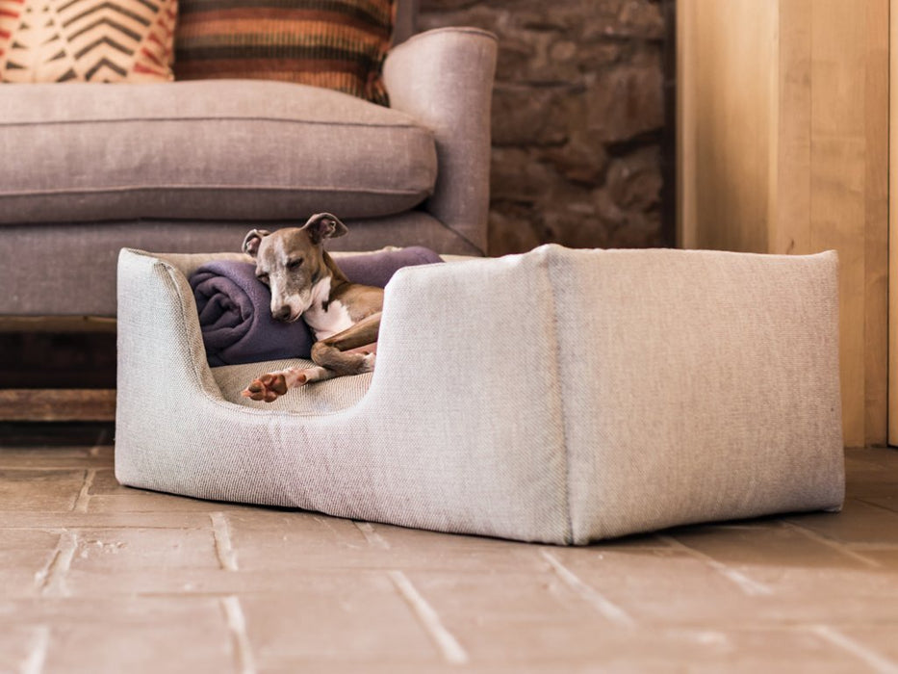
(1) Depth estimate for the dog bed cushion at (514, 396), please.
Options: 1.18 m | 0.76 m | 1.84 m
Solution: 1.84 m
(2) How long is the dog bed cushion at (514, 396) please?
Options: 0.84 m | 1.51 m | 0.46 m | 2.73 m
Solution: 0.84 m
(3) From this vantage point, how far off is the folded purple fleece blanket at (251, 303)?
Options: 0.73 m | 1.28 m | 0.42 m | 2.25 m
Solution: 2.25 m
